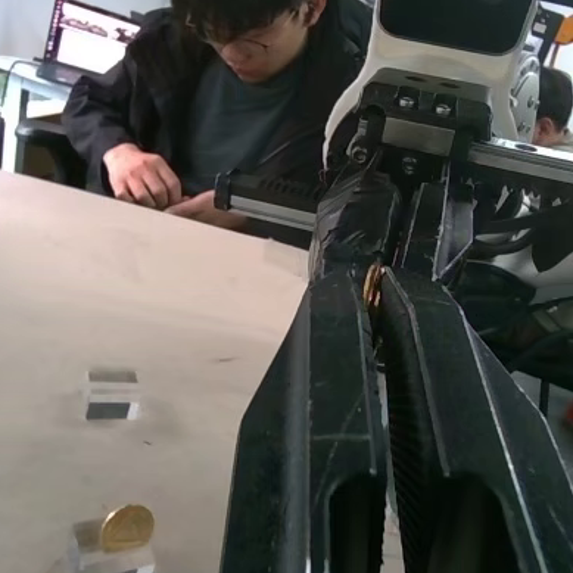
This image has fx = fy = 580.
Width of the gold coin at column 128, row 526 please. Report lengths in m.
I'd put it at 0.021 m.
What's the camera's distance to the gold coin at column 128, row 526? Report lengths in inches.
Somewhere near 9.3 in.
